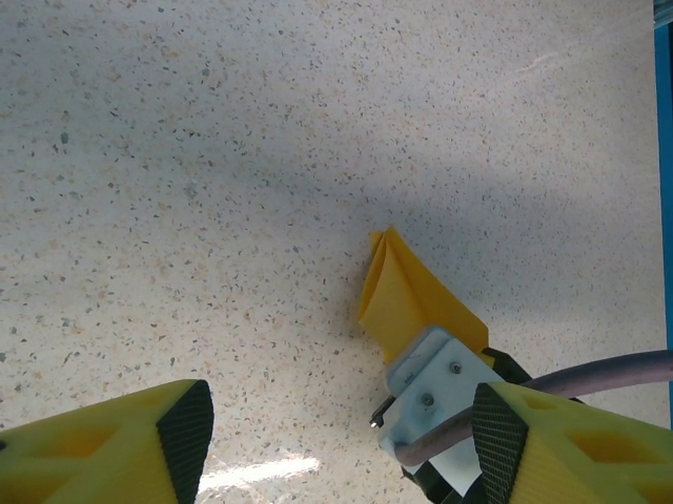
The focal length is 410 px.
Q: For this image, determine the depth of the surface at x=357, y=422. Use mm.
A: 278 mm from the camera.
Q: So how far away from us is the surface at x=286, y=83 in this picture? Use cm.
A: The camera is 26.7 cm from the surface at x=286, y=83.
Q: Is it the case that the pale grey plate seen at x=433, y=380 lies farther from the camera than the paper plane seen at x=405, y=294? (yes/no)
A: no
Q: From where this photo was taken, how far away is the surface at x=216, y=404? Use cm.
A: About 22.9 cm.
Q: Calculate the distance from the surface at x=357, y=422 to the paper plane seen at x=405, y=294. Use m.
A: Best guess: 0.094 m.
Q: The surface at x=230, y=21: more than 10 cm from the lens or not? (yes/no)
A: yes
